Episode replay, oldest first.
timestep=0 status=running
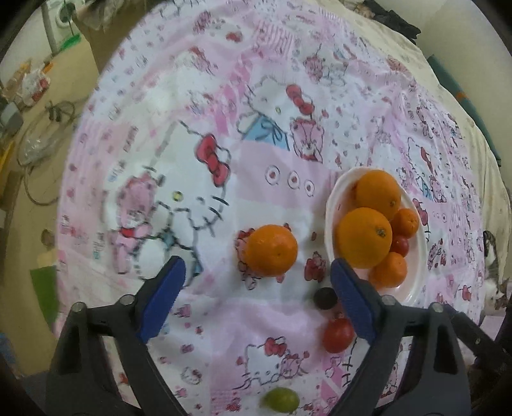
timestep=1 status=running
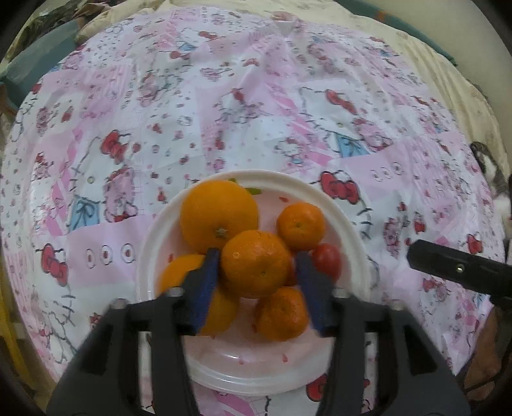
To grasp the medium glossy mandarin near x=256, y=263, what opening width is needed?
42 millimeters

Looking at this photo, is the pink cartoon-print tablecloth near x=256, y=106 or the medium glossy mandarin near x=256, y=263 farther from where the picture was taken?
the pink cartoon-print tablecloth

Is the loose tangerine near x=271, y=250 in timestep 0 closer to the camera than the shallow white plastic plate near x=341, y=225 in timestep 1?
yep

